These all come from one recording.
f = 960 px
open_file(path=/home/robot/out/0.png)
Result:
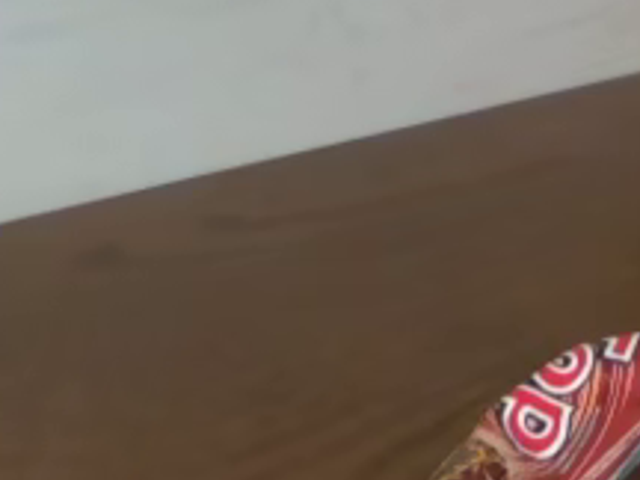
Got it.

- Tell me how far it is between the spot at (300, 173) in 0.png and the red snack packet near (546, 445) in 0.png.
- 312 mm
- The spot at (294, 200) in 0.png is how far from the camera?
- 597 mm
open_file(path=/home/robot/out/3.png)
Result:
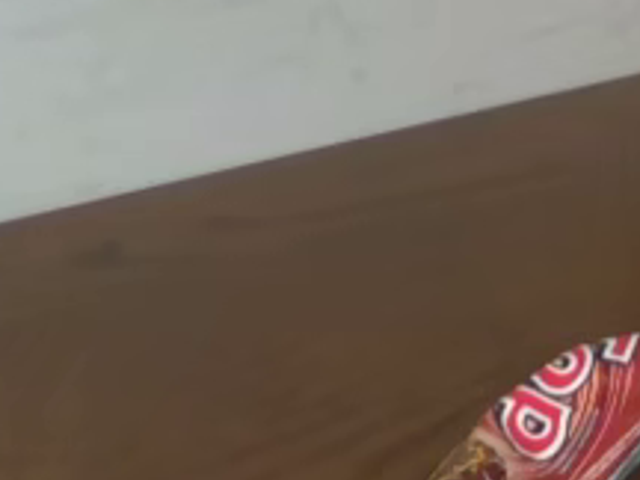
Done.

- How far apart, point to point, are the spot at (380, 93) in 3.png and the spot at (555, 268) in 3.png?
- 211 mm
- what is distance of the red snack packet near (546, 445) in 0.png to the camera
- 359 mm
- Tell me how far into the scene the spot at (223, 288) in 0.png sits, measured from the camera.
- 509 mm
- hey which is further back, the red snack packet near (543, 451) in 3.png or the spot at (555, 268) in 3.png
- the spot at (555, 268) in 3.png
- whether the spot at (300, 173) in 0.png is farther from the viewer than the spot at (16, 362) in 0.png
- yes
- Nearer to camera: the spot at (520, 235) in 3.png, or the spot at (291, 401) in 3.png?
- the spot at (291, 401) in 3.png
